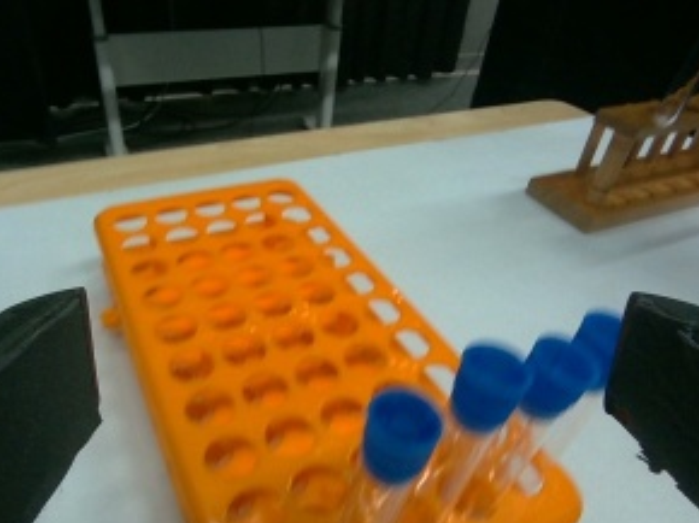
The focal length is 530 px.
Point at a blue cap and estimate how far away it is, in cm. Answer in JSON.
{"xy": [401, 422], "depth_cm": 11.1}
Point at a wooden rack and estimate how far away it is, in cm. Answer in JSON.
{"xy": [661, 174], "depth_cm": 45.7}
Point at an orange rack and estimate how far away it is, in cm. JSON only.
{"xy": [273, 331], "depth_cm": 22.6}
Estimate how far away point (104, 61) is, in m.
1.527
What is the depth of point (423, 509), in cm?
16.9
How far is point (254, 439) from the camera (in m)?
0.184
